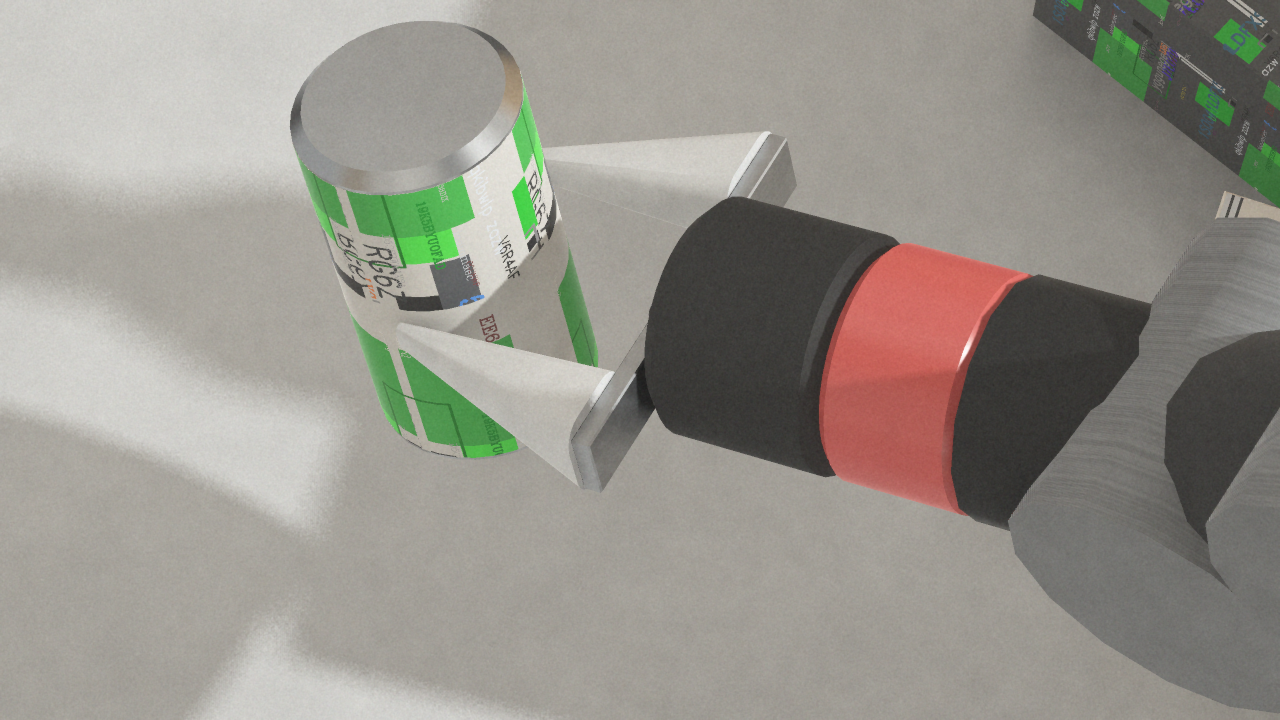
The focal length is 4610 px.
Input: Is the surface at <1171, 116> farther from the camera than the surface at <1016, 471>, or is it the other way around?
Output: the surface at <1171, 116>
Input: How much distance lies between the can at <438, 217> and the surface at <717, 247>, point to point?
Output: 0.08 meters
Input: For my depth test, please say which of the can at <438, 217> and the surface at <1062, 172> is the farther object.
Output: the surface at <1062, 172>
